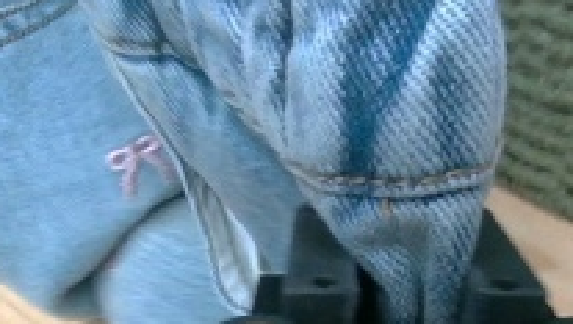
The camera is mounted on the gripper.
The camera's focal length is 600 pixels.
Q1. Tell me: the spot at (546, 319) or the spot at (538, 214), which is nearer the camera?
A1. the spot at (546, 319)

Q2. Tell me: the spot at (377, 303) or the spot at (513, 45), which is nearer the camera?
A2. the spot at (377, 303)

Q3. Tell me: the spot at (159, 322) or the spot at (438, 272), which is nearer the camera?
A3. the spot at (438, 272)

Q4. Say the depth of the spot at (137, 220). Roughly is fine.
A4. 179 mm

